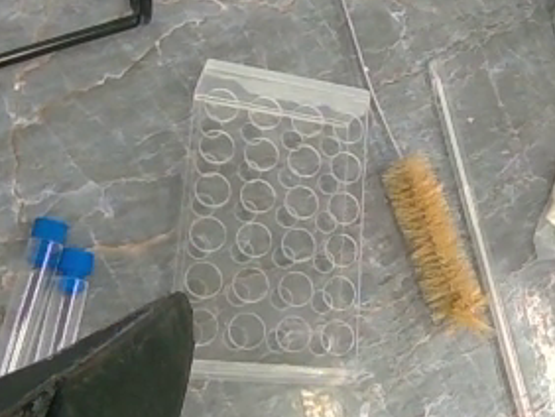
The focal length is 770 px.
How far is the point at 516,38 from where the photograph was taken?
430 mm

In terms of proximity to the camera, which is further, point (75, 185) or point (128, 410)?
point (75, 185)

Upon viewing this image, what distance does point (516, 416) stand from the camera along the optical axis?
0.369 m

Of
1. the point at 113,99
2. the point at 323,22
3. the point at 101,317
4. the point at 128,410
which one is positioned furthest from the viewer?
the point at 323,22

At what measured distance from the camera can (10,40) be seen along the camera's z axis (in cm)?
35.8

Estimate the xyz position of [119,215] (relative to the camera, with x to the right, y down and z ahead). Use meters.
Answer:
(-0.066, 0.003, 0.349)

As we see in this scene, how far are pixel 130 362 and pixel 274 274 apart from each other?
0.233 meters

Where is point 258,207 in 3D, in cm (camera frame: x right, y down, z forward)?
(-0.8, 0.0, 36.2)

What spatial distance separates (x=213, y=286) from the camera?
348 mm

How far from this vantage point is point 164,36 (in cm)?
37.6

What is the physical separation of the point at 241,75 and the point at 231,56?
4.2 centimetres

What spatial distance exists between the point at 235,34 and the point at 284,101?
0.193 ft

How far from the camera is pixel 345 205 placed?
37.4 cm

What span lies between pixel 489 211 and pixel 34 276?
21.8cm

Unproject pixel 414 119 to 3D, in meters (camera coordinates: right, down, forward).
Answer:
(0.071, -0.047, 0.398)

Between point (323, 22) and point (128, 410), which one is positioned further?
point (323, 22)

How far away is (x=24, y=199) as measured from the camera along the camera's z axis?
341 mm

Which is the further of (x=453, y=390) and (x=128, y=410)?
(x=453, y=390)

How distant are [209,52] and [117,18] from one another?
1.74 inches

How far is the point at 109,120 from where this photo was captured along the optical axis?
359 millimetres

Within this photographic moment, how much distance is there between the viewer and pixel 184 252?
0.349 meters

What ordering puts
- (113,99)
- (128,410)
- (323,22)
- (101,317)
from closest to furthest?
(128,410), (101,317), (113,99), (323,22)

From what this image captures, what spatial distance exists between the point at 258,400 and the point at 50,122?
0.149 meters
